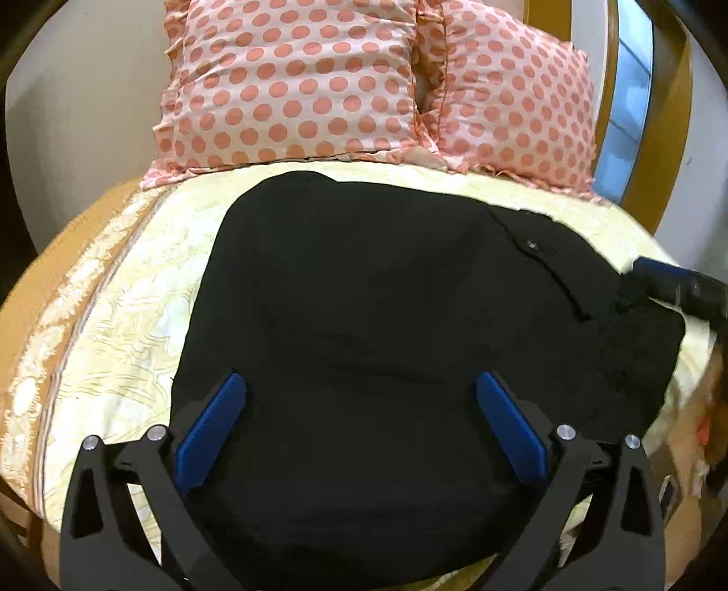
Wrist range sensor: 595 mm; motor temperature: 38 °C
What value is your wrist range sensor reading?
595 mm
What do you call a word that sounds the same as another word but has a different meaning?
It is called a homophone.
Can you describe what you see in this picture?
A dark piece of clothing lies on a pale patterned bedspread in front of polka-dot pillows, with your gripper's fingers at the bottom and another gripper partly in view on the right.
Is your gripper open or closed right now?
Open
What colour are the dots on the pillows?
Orange-pink
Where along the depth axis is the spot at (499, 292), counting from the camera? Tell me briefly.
Approximately 0.148 m.
